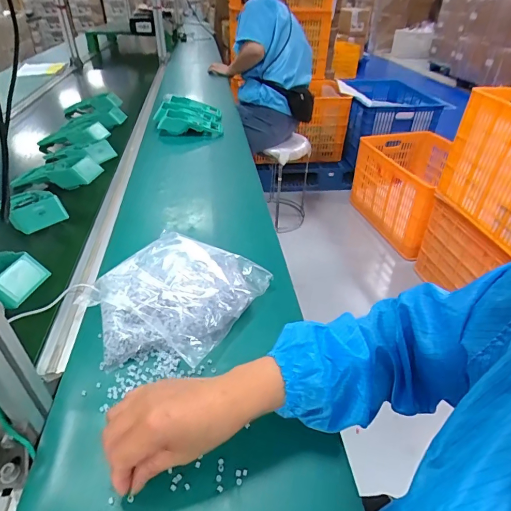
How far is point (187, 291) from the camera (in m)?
0.471
